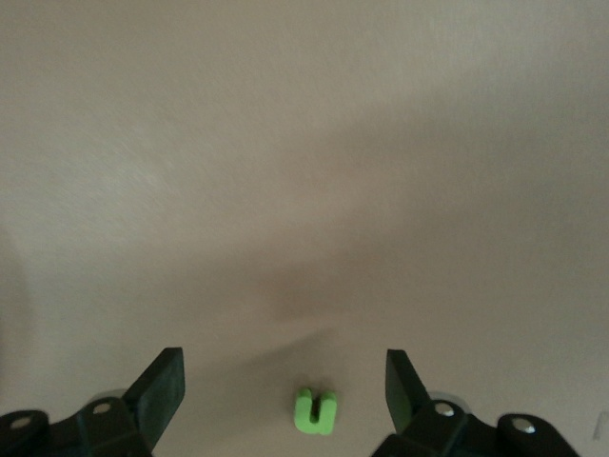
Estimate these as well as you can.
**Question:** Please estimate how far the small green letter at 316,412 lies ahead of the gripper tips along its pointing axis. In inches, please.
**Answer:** 1.9 in

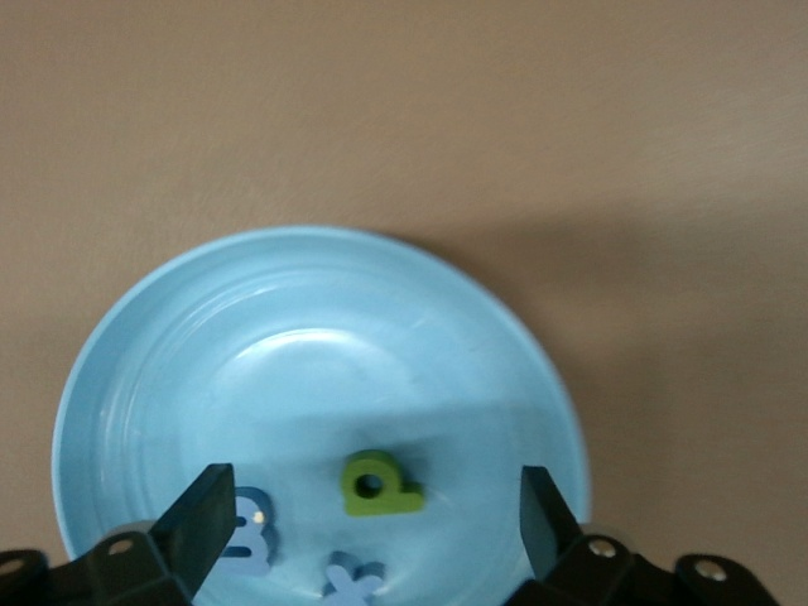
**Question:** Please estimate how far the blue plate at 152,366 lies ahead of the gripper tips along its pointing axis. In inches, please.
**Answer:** 1.3 in

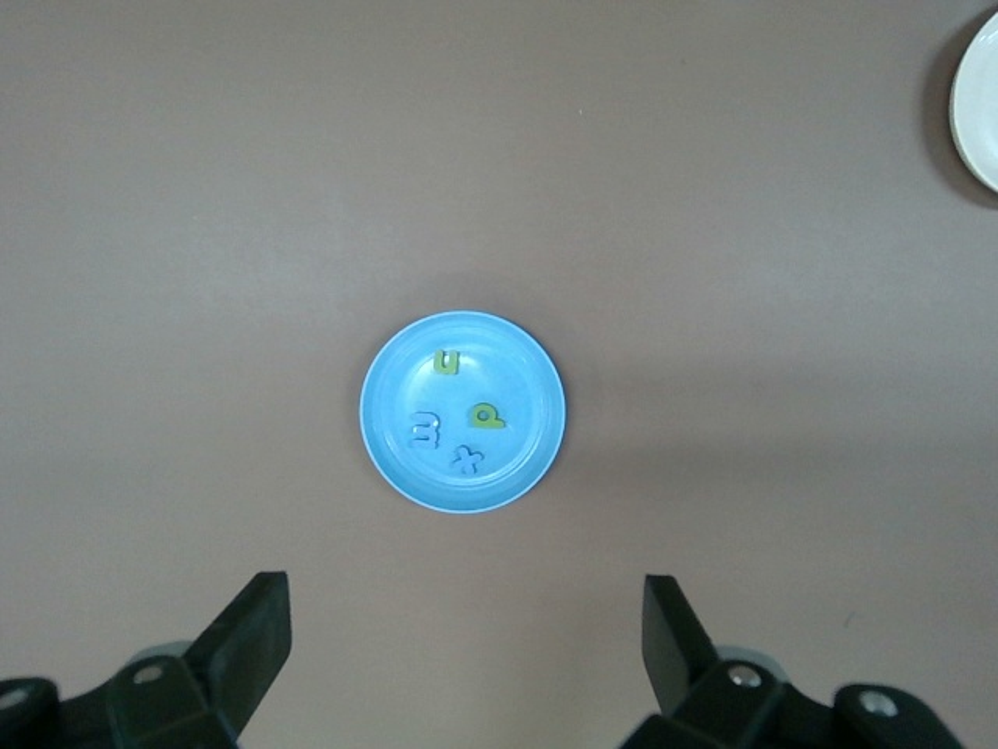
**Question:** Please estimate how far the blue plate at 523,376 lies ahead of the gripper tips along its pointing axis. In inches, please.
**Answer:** 17.6 in

